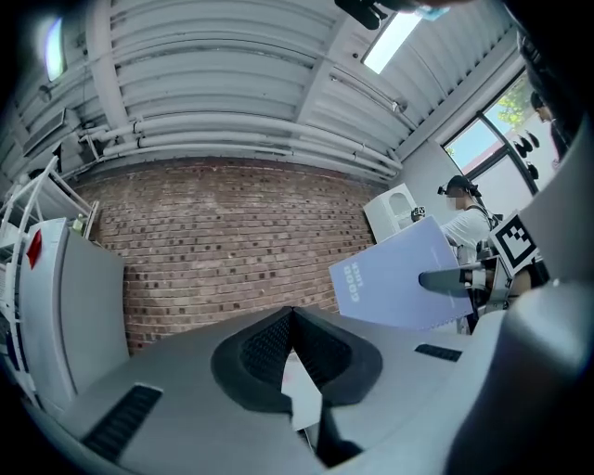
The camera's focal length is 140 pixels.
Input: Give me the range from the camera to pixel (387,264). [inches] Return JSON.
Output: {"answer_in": 9.5}
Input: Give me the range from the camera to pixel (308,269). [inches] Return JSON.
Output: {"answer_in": 43.3}
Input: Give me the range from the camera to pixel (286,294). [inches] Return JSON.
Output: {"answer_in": 38.1}
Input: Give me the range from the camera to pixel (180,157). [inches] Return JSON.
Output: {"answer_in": 41.8}
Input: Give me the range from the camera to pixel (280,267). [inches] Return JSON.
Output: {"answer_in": 40.5}
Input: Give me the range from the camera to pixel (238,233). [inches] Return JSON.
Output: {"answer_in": 39.9}
